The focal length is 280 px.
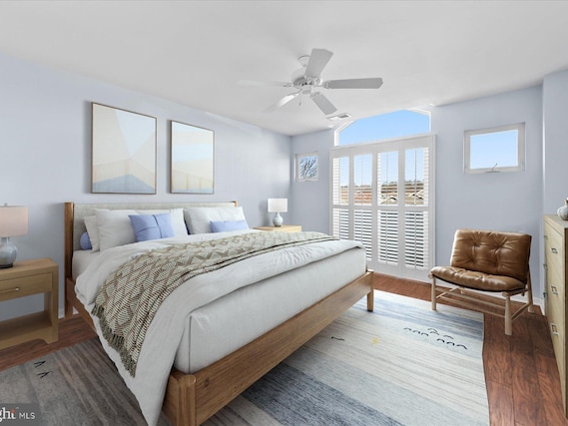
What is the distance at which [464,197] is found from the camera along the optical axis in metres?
3.56

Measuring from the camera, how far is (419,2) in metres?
1.78

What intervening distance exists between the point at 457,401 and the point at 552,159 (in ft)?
8.65

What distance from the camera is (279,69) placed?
267 centimetres

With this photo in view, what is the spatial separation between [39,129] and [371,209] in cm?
418

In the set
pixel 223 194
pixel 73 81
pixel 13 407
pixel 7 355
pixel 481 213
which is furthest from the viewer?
pixel 223 194

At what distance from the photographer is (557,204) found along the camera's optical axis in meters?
2.73

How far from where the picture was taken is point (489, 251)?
2.89 meters

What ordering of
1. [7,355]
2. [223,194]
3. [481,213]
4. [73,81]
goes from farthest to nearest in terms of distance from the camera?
1. [223,194]
2. [481,213]
3. [73,81]
4. [7,355]

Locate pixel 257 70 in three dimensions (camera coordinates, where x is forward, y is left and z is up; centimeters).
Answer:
(270, 26, 140)

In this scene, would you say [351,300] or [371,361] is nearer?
[371,361]

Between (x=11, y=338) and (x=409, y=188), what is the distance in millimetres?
4553

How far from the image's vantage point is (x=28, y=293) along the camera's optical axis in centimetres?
223

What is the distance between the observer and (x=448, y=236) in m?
3.71

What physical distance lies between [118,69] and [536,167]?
459cm

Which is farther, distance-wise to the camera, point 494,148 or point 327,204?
point 327,204

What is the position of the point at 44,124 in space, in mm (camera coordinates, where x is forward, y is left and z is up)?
(2690, 2290, 851)

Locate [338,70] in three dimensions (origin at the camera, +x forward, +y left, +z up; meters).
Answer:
(2.68, -0.54, 1.39)

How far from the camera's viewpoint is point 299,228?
189 inches

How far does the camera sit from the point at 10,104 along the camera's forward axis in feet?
8.26

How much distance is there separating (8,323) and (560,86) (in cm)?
558

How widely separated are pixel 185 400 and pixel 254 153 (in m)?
4.06
